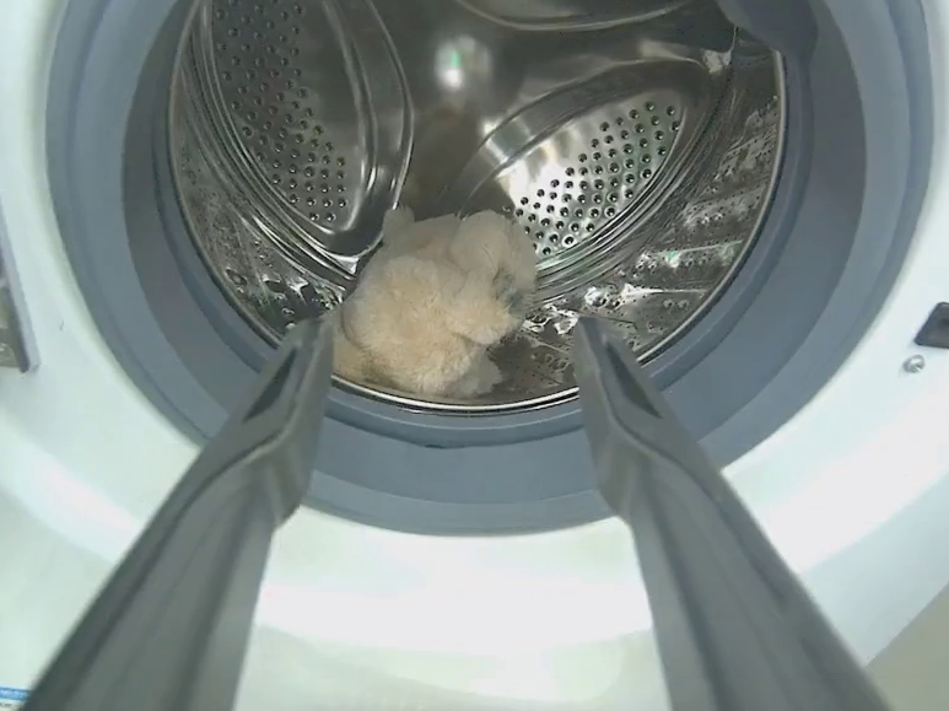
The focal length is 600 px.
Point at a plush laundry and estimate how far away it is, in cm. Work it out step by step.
Pixel: (438, 302)
Endpoints: (358, 278), (522, 322)
Size in pixels = √((522 − 358)² + (322 − 278)²) = 170 px
Physical size ≈ 12.8 cm
Distance from the camera = focal length × physical size ÷ size in pixels = 600 × 12.8 ÷ 170 = 45.2 cm
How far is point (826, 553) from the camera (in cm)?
31.5
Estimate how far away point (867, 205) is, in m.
0.226
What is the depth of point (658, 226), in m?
0.621
